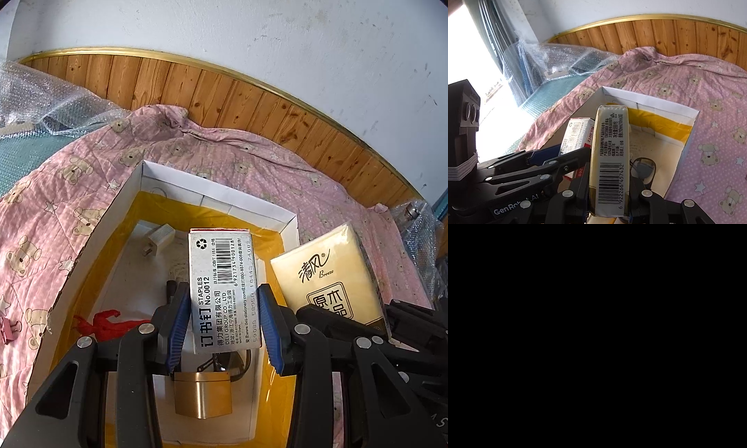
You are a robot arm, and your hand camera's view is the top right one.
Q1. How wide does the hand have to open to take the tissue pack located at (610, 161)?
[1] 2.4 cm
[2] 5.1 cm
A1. 1

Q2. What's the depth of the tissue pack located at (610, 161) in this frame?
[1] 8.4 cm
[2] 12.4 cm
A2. 1

